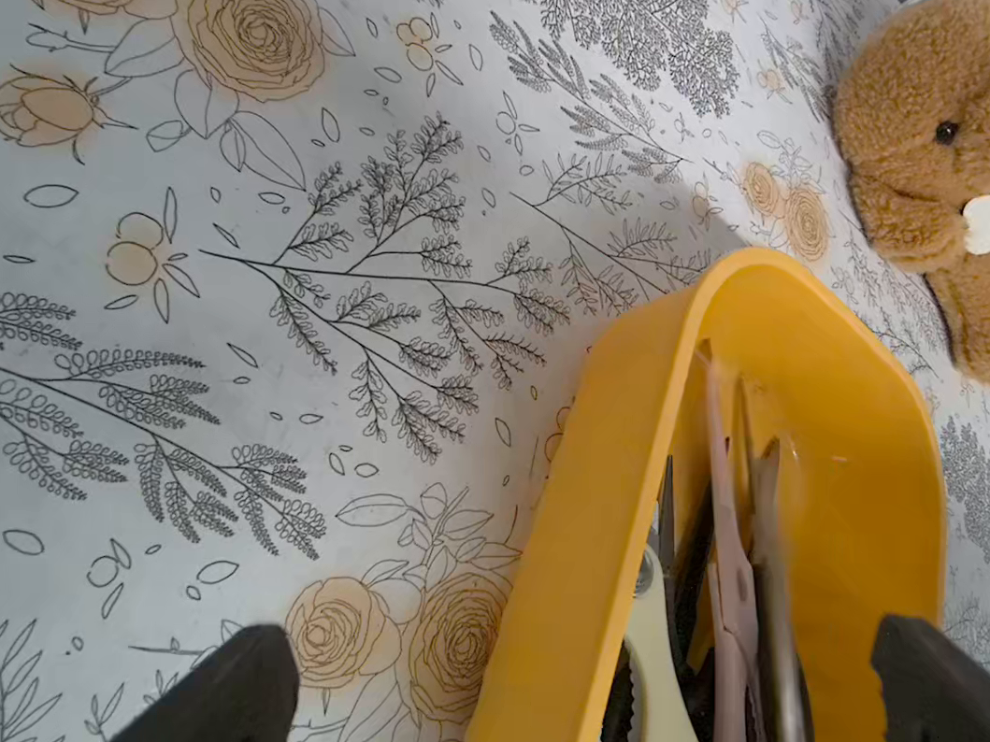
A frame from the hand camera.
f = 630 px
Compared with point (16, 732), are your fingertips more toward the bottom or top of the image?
The fingertips are nearer the top of the image than point (16, 732).
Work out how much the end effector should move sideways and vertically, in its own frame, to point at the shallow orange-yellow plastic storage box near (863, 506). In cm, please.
Shift 12.7 cm right and 11.5 cm down.
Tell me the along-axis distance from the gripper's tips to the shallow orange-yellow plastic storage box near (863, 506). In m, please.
Around 0.143 m to go.
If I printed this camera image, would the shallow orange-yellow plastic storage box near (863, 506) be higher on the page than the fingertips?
Yes.
